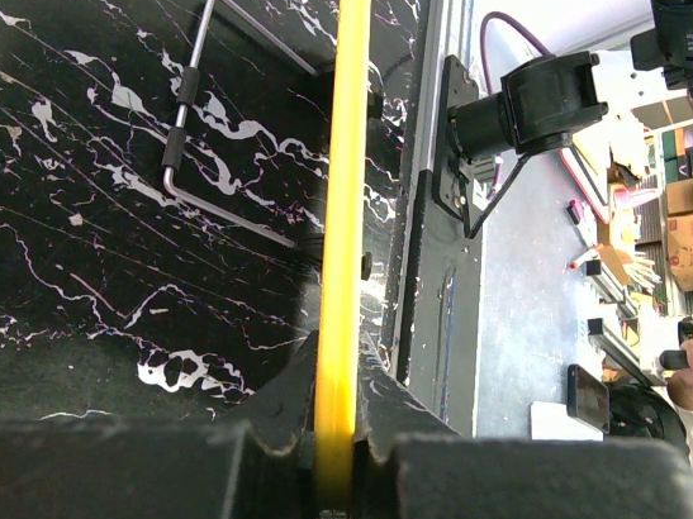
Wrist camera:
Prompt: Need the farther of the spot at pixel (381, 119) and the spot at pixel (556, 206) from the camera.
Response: The spot at pixel (556, 206)

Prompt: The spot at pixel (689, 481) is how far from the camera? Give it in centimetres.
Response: 3.2 centimeters

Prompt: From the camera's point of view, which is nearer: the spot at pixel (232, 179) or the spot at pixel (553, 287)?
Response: The spot at pixel (232, 179)

